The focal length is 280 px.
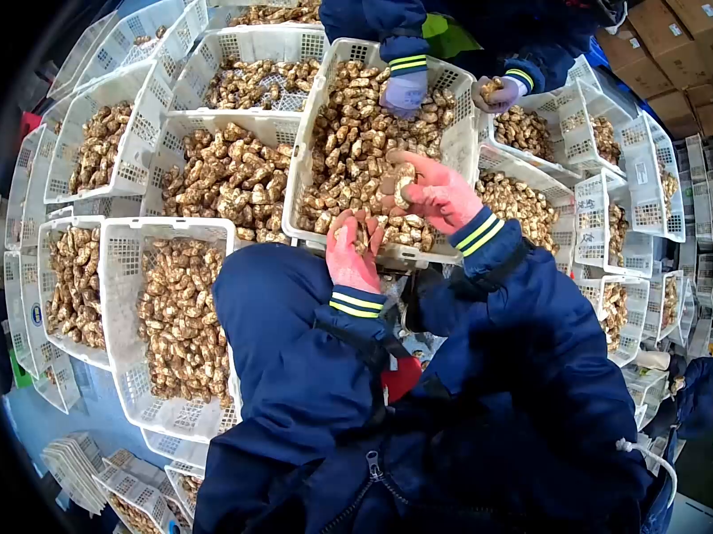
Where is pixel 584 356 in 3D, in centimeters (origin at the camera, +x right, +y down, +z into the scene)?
(26.2, 10.9, 22.5)

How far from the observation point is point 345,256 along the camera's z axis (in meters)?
0.35

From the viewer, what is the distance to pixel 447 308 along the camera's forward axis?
580mm

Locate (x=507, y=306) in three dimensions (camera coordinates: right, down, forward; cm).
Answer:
(18.6, 5.0, 30.1)

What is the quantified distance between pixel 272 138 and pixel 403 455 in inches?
30.48

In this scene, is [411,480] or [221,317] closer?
[411,480]

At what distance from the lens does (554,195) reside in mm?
796

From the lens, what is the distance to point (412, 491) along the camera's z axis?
144 millimetres

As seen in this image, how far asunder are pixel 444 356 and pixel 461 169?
0.41 m

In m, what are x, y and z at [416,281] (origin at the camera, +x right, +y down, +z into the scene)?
(0.175, 0.042, 0.789)

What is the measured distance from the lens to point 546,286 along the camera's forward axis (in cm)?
26.7

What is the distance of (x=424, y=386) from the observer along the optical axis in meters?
0.44

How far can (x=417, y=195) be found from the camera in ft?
1.04

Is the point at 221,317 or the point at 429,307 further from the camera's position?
the point at 429,307

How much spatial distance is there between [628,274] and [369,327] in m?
0.94

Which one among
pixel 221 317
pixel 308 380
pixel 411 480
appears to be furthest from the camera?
pixel 221 317

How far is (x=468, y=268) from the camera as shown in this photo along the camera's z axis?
32.9 cm

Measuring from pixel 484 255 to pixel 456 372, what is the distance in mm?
249

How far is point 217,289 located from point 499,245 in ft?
1.19

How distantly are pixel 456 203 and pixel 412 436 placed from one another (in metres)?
0.26

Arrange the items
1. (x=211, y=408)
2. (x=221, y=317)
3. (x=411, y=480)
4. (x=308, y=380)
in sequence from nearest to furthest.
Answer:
(x=411, y=480) < (x=308, y=380) < (x=221, y=317) < (x=211, y=408)

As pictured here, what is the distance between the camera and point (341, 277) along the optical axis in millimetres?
350

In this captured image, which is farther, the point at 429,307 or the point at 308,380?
the point at 429,307
